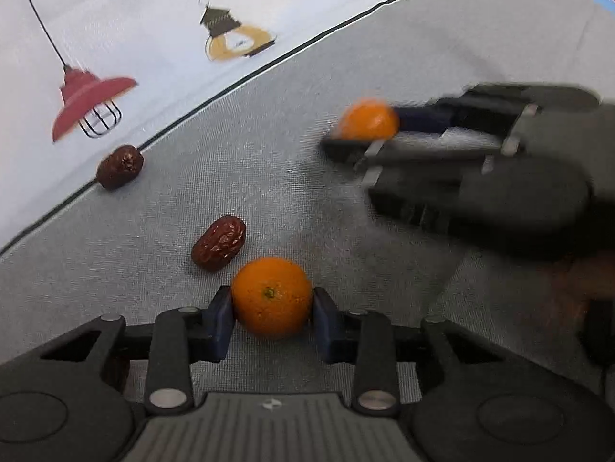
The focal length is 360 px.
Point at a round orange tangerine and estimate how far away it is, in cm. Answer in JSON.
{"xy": [272, 303], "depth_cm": 13.0}
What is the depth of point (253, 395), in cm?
6.2
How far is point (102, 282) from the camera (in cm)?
17.7
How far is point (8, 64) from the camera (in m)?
0.20
